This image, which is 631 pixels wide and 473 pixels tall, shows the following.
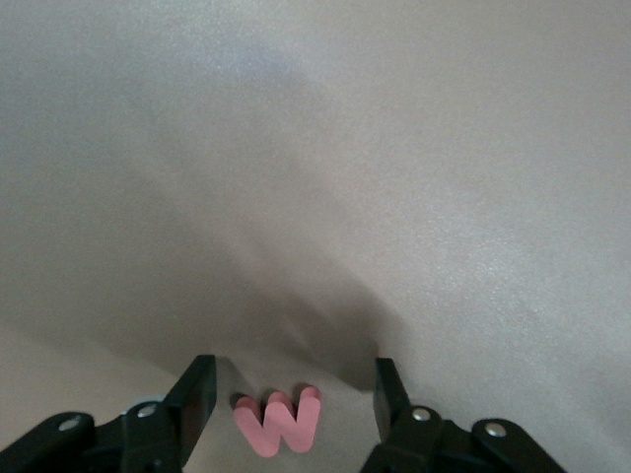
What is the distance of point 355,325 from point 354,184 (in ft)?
0.18

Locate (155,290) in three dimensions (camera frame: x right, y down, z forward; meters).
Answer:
(-0.064, 0.020, 0.150)

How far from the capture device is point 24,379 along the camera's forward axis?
0.16 metres

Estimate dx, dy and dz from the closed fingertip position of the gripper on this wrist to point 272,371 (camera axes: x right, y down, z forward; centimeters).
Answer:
(-0.8, -0.9, -0.9)

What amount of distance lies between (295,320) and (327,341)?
0.02 meters

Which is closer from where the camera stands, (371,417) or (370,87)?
(370,87)

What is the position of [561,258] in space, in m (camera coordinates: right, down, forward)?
(0.094, 0.007, 0.146)

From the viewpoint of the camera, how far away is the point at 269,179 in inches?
5.63

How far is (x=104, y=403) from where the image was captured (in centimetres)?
15.8

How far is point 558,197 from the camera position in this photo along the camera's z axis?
143 mm

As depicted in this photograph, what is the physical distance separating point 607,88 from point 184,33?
0.15m

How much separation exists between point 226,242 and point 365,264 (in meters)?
0.05

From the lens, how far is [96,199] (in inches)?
5.70

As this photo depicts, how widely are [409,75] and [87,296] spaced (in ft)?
0.49

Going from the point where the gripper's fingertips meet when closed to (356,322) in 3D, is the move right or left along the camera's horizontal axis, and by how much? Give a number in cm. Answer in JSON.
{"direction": "right", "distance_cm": 2.5}

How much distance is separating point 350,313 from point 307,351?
0.077 ft

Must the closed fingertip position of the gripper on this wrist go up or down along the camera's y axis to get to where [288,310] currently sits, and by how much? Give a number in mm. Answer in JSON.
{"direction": "up", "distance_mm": 35}

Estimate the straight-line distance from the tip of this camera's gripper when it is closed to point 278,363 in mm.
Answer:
17

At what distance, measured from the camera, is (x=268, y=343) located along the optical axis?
0.503 feet

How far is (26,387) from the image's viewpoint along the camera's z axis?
15.7 cm

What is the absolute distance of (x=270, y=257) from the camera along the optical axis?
14.8 centimetres

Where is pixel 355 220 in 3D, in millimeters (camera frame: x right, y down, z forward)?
(14, -8, 145)

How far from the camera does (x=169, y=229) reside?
14.6 cm
